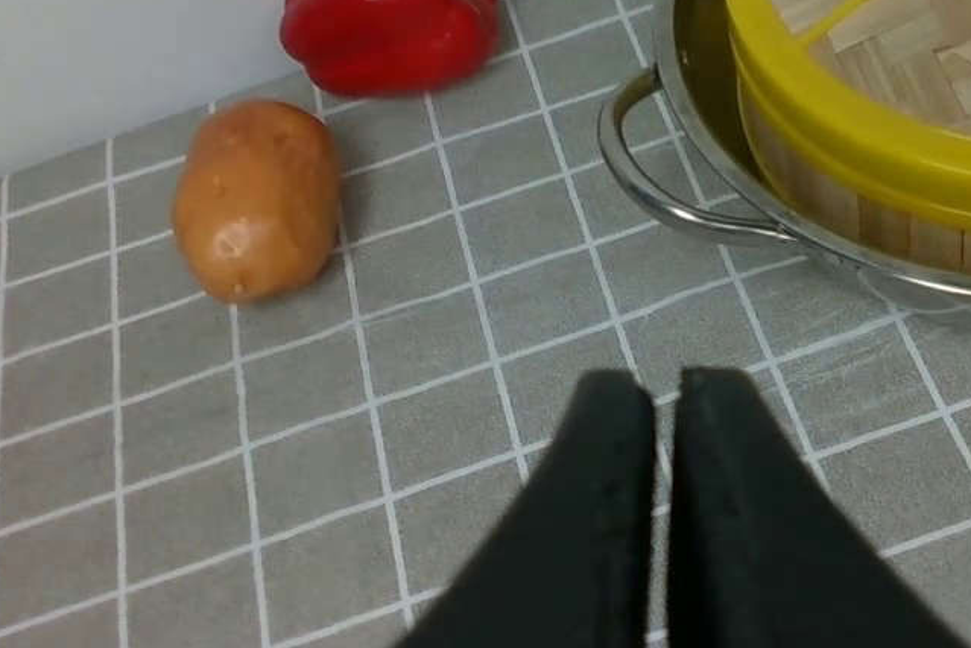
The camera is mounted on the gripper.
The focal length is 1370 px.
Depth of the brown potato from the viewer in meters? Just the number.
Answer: 0.511
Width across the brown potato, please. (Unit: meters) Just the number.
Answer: 0.060
